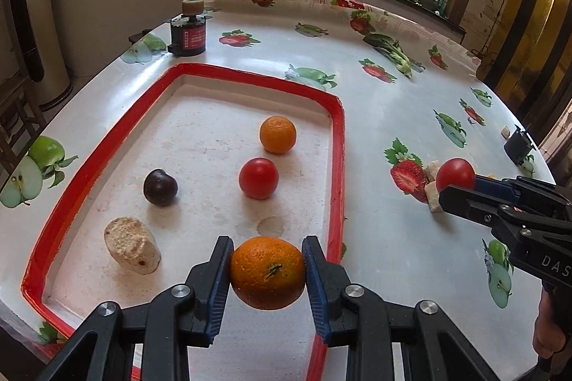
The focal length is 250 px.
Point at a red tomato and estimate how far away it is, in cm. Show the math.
Position in the image: (259, 176)
Edges: (255, 198), (262, 158)
Apparent size = √((262 - 255)² + (198 - 158)²) = 41 px
True size ≈ 3.1 cm
Depth = focal length × true size / apparent size = 250 × 3.1 / 41 = 18.9 cm
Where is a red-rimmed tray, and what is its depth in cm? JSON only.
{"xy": [241, 97], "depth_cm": 29.3}
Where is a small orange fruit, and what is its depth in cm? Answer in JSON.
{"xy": [266, 267], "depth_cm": 9.9}
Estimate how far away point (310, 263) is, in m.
0.098
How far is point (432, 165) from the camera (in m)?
0.248
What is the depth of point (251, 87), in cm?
28.9
